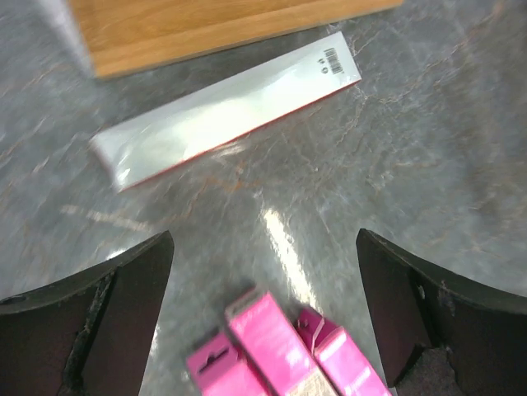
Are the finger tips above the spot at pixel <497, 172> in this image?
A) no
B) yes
A
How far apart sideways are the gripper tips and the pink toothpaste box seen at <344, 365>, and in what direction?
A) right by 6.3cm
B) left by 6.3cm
A
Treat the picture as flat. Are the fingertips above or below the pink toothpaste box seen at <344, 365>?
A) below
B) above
B
